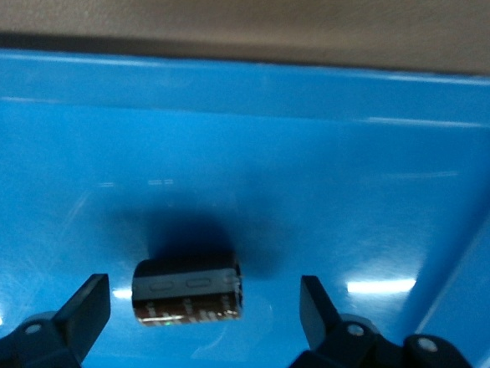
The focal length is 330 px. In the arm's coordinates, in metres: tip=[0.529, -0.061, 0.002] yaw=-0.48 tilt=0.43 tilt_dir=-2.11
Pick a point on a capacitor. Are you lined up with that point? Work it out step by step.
Capacitor: at (189, 289)
Going straight down, the gripper lands at: (204, 293)
Gap right in the picture ≈ -0.004 m
Gap up in the picture ≈ 0.021 m
Picture right, in the arm's axes = (cos(yaw), sin(yaw)) = (cos(-0.48), sin(-0.48)) = (0.887, -0.462)
Picture up, in the arm's axes = (-sin(yaw), cos(yaw)) = (0.462, 0.887)
Move = gap right · picture right + gap up · picture up = -0.004 · (0.887, -0.462) + 0.021 · (0.462, 0.887) = (0.006, 0.020) m
New position = tip + move = (0.529, -0.061) + (0.006, 0.020) = (0.535, -0.041) m
Distance to move = √(0.006² + 0.020²) = 0.021 m
Lined up (within 0.02 m)? 0.021 ≥ 0.02, so no
